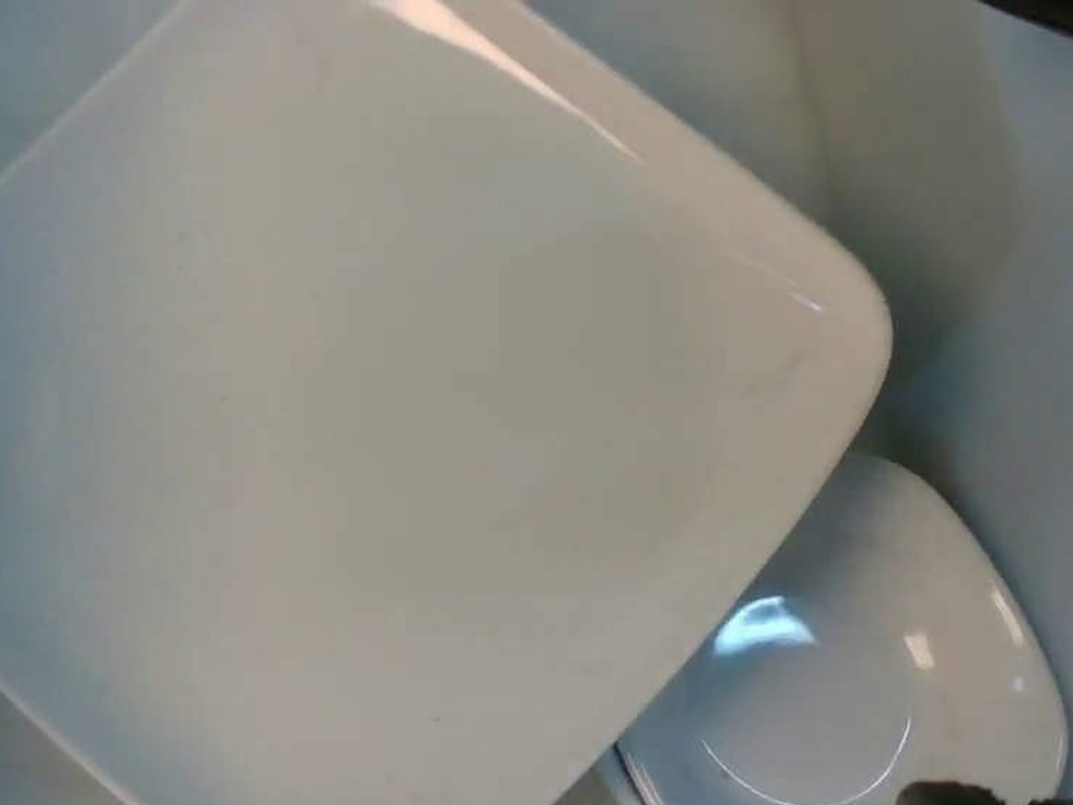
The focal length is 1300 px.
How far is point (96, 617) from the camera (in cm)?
37.1
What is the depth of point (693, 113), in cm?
45.7
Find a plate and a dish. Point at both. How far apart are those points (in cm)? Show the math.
Plate: pixel (319, 432), depth ~ 39.8 cm
Dish: pixel (838, 723), depth ~ 40.0 cm
Gap in the image plane ~ 18.2 cm
Depth gap = 40.0 - 39.8 = 0.2 cm
Distance = sqrt(gap in the image plane**2 + depth gap**2) = sqrt(18.2**2 + 0.2**2) = 18.2 cm
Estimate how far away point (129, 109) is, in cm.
41.4
